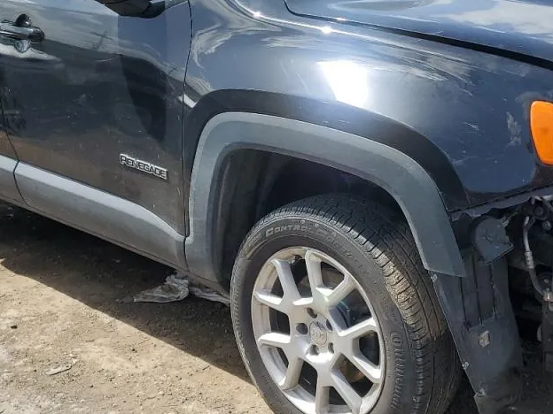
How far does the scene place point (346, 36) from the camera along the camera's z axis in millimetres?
2774

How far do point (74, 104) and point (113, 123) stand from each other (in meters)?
0.23

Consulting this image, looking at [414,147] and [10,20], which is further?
[10,20]

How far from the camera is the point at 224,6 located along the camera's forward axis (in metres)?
3.08

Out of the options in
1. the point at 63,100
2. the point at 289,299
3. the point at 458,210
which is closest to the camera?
the point at 458,210

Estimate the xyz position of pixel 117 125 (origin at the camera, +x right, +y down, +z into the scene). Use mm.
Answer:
(-580, -301, 3448)

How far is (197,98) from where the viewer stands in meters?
3.10

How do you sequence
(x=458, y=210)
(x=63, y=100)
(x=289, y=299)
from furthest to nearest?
1. (x=63, y=100)
2. (x=289, y=299)
3. (x=458, y=210)

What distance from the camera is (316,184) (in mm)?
3148

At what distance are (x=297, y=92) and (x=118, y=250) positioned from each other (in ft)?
8.08

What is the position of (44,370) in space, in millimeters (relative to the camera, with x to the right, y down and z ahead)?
(-893, 629, 3714)

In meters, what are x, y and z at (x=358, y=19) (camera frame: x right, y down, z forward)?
(0.25, -0.58, 2.83)

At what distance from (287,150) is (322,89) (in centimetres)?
23

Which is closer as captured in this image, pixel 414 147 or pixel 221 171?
pixel 414 147

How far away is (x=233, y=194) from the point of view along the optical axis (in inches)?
124

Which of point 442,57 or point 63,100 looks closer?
point 442,57

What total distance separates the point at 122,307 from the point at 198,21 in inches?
63.8

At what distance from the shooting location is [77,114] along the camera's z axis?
3.60 metres

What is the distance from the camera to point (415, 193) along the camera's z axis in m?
2.52

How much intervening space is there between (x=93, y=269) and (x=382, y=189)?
2.31 meters

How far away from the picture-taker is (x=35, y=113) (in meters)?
3.83

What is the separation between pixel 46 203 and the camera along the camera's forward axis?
3.95m

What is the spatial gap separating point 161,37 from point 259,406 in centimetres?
135
